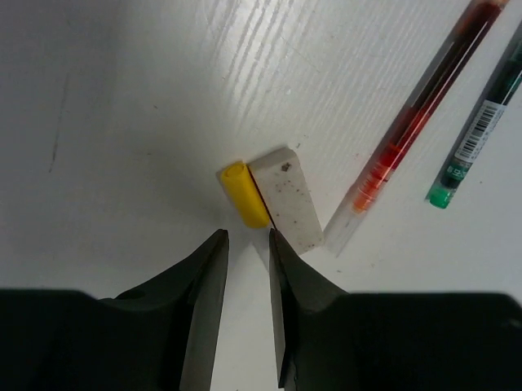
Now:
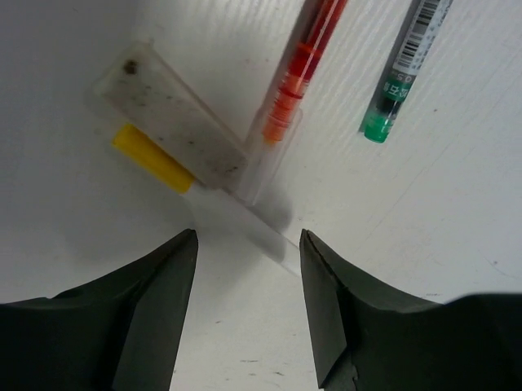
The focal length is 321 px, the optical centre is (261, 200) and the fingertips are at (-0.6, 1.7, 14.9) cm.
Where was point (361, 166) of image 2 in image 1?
[424, 224]
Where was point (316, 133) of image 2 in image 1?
[393, 202]
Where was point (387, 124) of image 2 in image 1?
[449, 195]
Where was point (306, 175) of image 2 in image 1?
[381, 232]
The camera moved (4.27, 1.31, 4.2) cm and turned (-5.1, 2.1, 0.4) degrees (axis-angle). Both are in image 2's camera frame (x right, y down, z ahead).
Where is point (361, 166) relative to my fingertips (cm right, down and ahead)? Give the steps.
In image 1: (424, 224)
Lens distortion: small
Without the rotation = (424, 224) rotated by (5.1, -2.1, -0.4) degrees = (409, 194)
Disparity in x = 409 - 361 = 48 px
Pixels from centre = 409 - 261 = 148 px
Depth = (focal length * move right - pixels from centre * move ahead) / disparity = (321 * 4.27 - 148 * 4.2) / 48 = (1370.67 - 621.6) / 48 = 749.07 / 48 = 15.6 cm
Right of the camera = (x - centre x) * depth / focal length = (361 - 261) * 15.6 / 321 = 4.9 cm
Down from the camera = (y - centre y) * depth / focal length = (166 - 200) * 15.6 / 321 = -1.7 cm
Offset = (right, down, depth) - fingertips = (4.9, -1.7, 15.6) - (-0.6, 1.7, 14.9) = (5.5, -3.4, 0.7) cm
Between the fingers? no
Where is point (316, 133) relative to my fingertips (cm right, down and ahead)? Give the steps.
In image 1: (393, 202)
Lens distortion: small
Without the rotation = (393, 202) rotated by (5.1, -2.1, -0.4) degrees = (380, 173)
Disparity in x = 380 - 316 = 64 px
Pixels from centre = 380 - 261 = 119 px
Depth = (focal length * move right - pixels from centre * move ahead) / disparity = (321 * 4.27 - 119 * 4.2) / 64 = (1370.67 - 499.8) / 64 = 870.87 / 64 = 13.6 cm
Right of the camera = (x - centre x) * depth / focal length = (316 - 261) * 13.6 / 321 = 2.3 cm
Down from the camera = (y - centre y) * depth / focal length = (133 - 200) * 13.6 / 321 = -2.8 cm
Offset = (right, down, depth) - fingertips = (2.3, -2.8, 13.6) - (-0.6, 1.7, 14.9) = (2.9, -4.5, -1.3) cm
Between the fingers? no
